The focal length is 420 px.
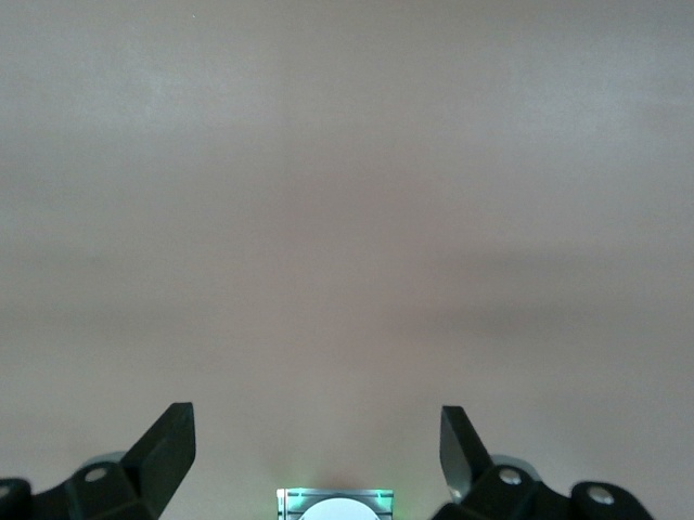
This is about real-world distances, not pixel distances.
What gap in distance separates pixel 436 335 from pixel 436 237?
14.9 centimetres

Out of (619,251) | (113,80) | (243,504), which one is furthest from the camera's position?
(243,504)

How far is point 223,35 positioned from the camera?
527 mm

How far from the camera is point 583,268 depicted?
1.994 ft

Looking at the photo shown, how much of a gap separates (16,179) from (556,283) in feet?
2.540

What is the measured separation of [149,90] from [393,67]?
31.9 centimetres

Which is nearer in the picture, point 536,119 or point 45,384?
point 536,119

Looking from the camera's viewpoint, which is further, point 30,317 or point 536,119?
point 30,317

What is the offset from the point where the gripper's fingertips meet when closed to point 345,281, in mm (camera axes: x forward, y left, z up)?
(444, -4, 32)

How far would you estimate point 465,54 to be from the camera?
0.536m

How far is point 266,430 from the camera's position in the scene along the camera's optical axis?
667 millimetres

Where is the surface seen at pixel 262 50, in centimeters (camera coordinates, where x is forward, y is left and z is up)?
(53.2, 11.1, 27.0)

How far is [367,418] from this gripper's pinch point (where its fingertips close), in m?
0.536

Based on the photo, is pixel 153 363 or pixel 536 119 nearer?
pixel 536 119

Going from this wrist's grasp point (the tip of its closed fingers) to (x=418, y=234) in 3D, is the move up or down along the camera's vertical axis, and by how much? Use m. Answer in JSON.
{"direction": "up", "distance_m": 0.098}

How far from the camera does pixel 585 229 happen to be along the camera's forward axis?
0.594 m

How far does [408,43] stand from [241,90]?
0.223 meters

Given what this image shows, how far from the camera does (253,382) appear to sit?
0.646 meters

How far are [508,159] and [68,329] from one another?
0.681 meters

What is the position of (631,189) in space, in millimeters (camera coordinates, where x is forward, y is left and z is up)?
(581, -394, 102)

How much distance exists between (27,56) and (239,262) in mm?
371

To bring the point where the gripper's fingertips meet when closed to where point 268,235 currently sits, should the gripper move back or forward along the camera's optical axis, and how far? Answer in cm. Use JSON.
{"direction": "forward", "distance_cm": 42.7}

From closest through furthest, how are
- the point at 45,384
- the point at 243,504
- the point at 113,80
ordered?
the point at 113,80 < the point at 45,384 < the point at 243,504

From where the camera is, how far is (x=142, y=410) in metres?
0.654

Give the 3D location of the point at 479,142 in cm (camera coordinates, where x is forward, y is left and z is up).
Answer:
(56.3, -17.5, 16.1)

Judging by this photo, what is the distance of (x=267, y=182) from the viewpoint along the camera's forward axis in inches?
22.59

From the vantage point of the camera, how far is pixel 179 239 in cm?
59.1
